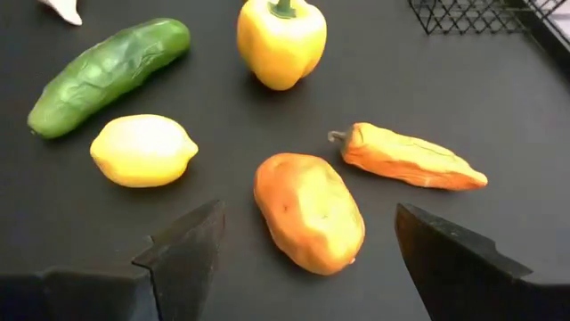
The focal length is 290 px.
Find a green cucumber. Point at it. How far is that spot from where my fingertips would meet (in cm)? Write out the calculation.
Where the fingertips would meet: pixel (315, 211), depth ≈ 10.9 cm
Green cucumber: pixel (111, 68), depth ≈ 24.1 cm
Ahead = object depth - fingertip depth = 24.1 - 10.9 = 13.2 cm
Right of the fingertips ≈ -15.8 cm
Down from the fingertips ≈ -9.7 cm
Total distance = √(ahead² + right² + down²) = √(13.2² + (-15.8)² + (-9.7)²) = 22.8 cm
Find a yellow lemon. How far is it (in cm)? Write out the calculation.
Location: (143, 151)
Opposite edges: (144, 114), (144, 186)
Size in pixels = 186 - 114 = 72 px
Physical size ≈ 5.2 cm
Distance = focal length · physical size / size in pixels = 290 · 5.2 / 72 = 20.9 cm
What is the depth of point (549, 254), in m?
0.24
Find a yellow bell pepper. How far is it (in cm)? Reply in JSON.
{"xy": [281, 27], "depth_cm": 23.3}
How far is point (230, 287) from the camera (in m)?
0.20
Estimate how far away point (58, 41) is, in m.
0.29
